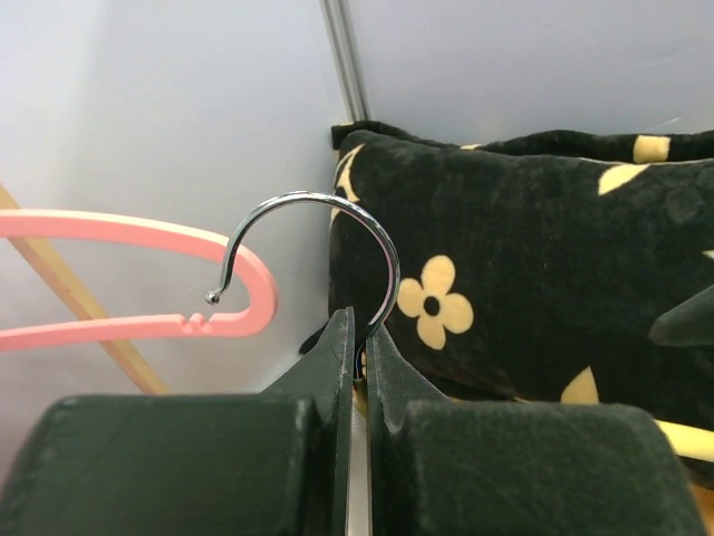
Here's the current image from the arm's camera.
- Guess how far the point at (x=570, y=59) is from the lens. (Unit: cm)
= 53.2
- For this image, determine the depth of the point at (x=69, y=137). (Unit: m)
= 0.463
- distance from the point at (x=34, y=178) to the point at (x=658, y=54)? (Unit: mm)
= 687
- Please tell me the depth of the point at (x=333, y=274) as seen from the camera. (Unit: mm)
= 673
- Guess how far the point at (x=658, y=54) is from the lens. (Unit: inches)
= 18.8
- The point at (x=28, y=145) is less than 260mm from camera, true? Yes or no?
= No
